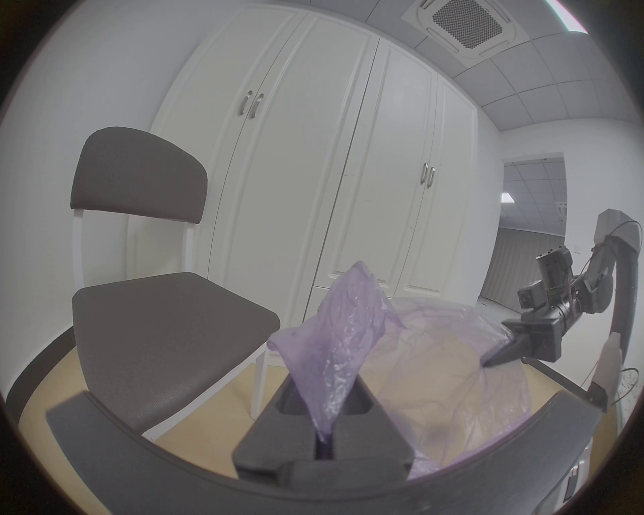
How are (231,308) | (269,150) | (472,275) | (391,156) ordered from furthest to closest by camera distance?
(472,275)
(391,156)
(269,150)
(231,308)

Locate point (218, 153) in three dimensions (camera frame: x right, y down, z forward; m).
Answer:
(-0.362, -0.367, 0.493)

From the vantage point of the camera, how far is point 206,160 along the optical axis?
1.601 ft

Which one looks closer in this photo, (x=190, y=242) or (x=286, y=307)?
(x=190, y=242)

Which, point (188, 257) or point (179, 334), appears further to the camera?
point (188, 257)

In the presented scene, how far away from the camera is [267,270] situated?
0.623m

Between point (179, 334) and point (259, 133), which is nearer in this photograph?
point (179, 334)

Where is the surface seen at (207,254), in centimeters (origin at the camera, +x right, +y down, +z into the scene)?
(-41.6, -1.5, 55.9)

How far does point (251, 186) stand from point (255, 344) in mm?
495

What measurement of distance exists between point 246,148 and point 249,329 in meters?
0.570

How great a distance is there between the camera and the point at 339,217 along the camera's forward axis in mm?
641

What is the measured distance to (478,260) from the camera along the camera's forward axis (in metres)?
1.702

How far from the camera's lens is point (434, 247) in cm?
78.2

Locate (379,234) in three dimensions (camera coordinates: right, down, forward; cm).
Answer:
(23.8, -10.0, 69.6)

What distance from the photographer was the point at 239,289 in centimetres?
61.5

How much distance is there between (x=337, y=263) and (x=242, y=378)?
634mm

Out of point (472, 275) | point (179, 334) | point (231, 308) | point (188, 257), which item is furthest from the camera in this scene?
point (472, 275)

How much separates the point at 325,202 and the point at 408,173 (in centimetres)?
40.6

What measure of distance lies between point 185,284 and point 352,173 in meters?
0.656

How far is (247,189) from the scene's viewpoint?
0.546 meters

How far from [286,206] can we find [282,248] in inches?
5.99

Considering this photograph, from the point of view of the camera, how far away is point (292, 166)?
0.563 metres

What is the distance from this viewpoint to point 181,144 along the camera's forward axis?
0.448 meters
